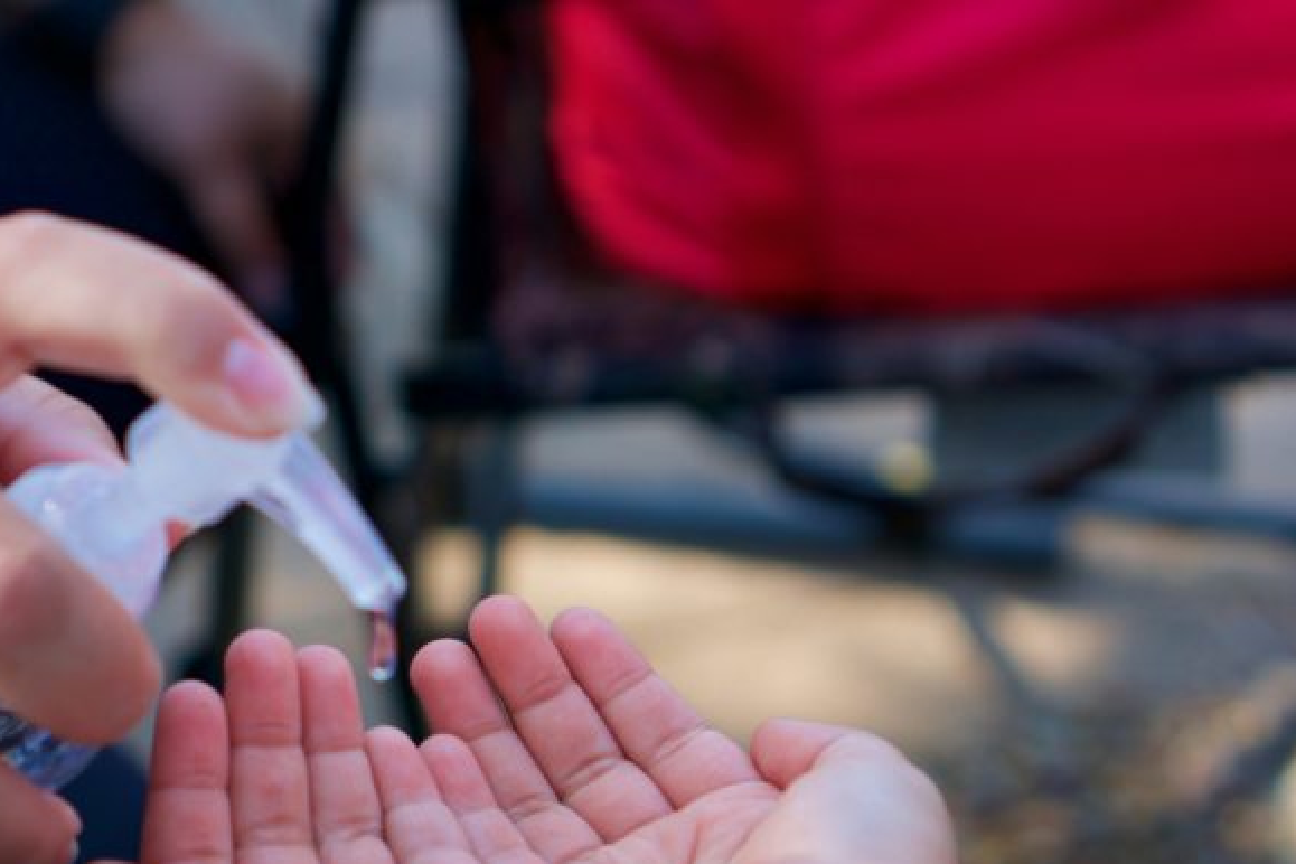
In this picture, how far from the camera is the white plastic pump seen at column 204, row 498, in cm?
Its depth is about 32.8 cm.
